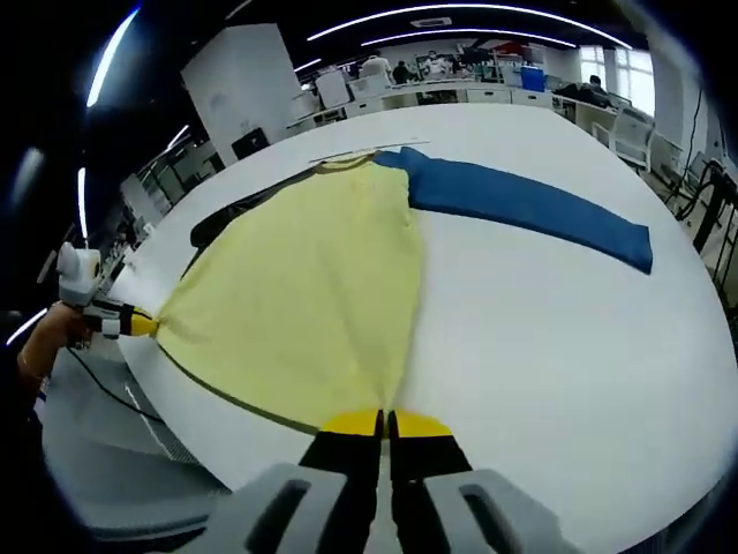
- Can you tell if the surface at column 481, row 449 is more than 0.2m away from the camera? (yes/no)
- No
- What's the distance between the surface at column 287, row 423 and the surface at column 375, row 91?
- Approximately 2.511m
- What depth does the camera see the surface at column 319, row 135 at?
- Approximately 0.764m
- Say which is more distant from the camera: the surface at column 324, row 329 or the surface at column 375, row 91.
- The surface at column 375, row 91
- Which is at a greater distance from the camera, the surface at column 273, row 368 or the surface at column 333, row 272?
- The surface at column 333, row 272
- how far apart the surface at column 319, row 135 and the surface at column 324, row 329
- Approximately 0.896m
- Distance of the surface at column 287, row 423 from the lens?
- Approximately 0.133m
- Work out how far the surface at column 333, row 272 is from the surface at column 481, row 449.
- Approximately 0.166m
